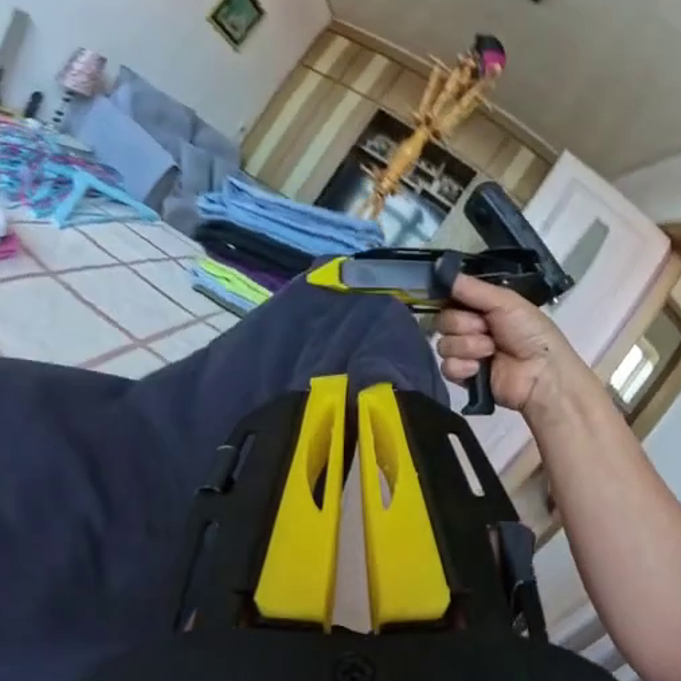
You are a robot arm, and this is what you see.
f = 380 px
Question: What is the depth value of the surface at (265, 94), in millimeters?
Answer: ~4423 millimeters

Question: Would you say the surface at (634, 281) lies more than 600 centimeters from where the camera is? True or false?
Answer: false

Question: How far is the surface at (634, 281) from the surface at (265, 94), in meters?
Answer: ~4.730 meters

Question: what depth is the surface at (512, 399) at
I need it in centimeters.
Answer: ~24.7 centimeters

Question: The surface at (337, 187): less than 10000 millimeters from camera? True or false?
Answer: true

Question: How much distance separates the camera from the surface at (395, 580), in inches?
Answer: ~2.4 inches

